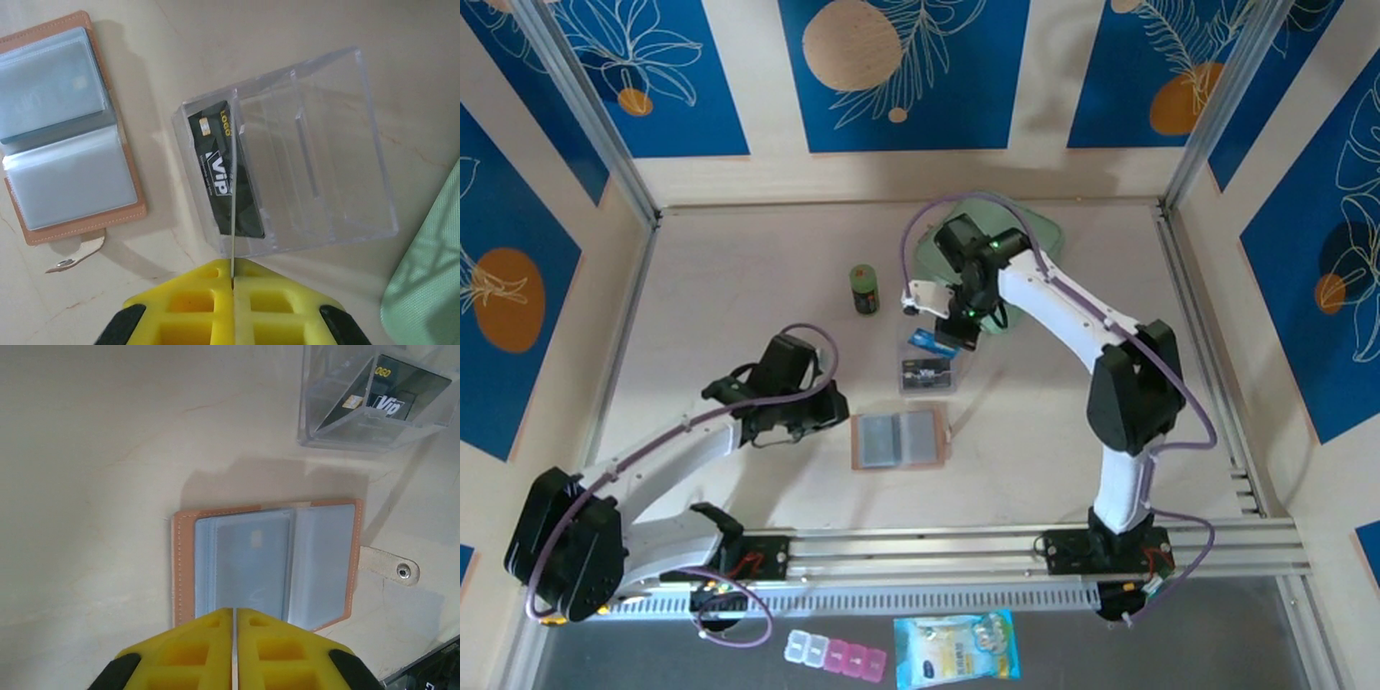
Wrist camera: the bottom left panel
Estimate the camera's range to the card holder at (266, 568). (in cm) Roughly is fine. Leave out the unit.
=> 18
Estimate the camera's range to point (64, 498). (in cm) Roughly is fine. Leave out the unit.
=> 12
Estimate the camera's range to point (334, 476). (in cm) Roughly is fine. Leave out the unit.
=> 21
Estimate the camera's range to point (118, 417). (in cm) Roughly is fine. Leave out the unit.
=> 13
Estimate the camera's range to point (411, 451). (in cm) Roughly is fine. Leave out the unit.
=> 26
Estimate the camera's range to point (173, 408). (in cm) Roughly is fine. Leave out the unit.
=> 14
